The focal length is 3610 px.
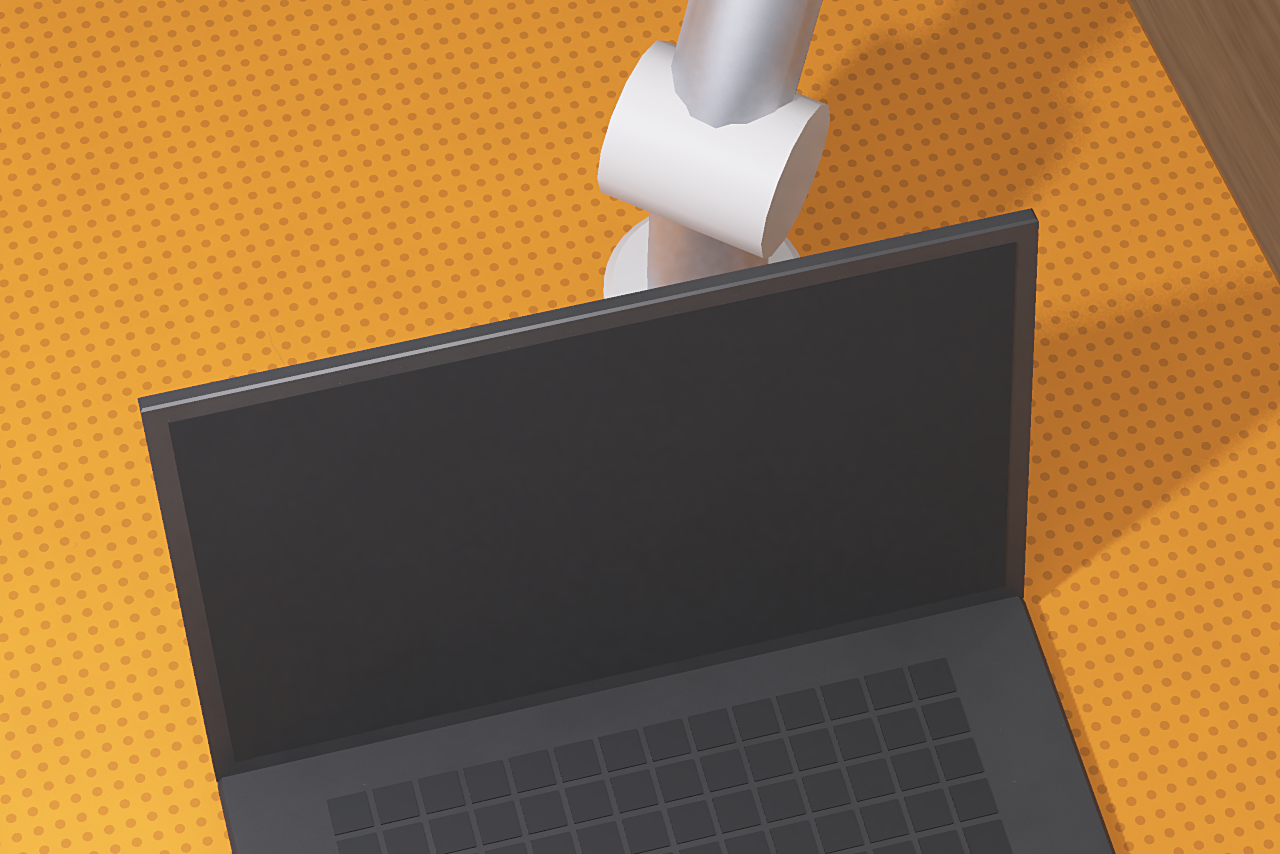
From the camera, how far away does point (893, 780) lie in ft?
4.843

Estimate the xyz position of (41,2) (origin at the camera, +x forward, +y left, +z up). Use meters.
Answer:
(1.688, 0.280, 0.198)

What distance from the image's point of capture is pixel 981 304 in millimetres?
1395

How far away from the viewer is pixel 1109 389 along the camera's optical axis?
158.9 centimetres

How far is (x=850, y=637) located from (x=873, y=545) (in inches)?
2.09

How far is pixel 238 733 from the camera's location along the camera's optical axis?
1455 millimetres

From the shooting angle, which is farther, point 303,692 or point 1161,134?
point 1161,134

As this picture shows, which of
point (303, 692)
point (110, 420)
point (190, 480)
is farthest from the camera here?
point (110, 420)

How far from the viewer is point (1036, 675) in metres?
1.502

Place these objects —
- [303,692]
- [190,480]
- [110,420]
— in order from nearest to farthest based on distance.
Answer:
[190,480]
[303,692]
[110,420]

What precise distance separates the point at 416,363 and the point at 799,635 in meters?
0.246

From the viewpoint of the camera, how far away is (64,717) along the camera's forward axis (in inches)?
58.97

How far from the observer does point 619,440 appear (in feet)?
4.579

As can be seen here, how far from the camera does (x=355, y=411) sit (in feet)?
4.427

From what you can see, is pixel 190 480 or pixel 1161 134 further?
pixel 1161 134

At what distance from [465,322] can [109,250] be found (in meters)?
0.164

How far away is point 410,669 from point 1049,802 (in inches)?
10.47

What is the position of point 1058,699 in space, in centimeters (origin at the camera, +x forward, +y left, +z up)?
(149.8, -17.4, -11.3)

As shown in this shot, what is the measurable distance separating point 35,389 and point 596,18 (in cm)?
31.9

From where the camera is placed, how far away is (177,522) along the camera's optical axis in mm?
1366

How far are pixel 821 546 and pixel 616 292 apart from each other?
17.0cm

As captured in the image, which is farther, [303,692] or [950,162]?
[950,162]

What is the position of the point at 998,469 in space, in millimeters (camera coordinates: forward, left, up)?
(1463, -145, -17)
